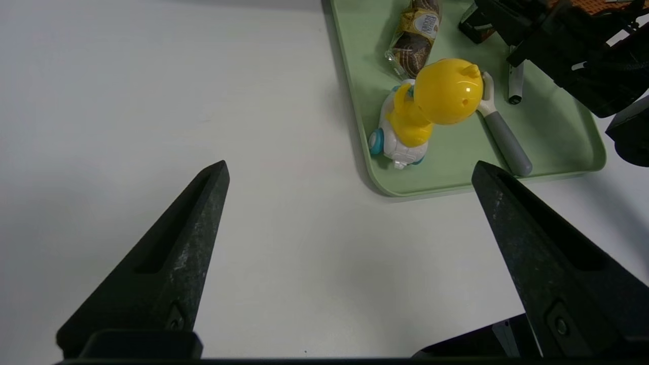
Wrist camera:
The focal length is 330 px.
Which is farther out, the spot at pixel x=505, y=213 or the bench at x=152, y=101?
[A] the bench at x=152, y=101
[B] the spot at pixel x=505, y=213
[A]
